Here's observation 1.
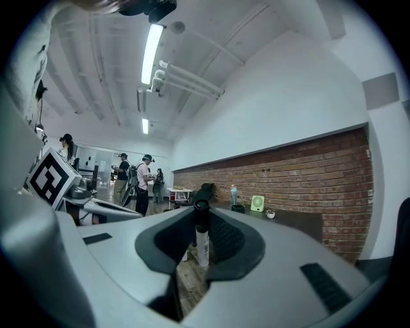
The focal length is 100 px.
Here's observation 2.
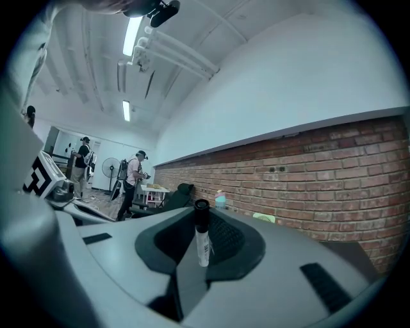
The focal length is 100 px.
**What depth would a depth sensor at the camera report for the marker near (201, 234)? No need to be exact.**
10 centimeters.

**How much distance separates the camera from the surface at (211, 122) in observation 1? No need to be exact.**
202 centimeters.

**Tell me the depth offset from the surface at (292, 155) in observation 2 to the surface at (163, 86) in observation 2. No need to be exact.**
147 centimeters.

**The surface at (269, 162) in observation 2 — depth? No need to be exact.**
66 centimeters.

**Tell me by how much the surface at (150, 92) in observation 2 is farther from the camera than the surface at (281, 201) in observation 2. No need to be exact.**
166 centimeters.

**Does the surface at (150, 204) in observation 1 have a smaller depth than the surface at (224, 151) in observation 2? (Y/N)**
N.

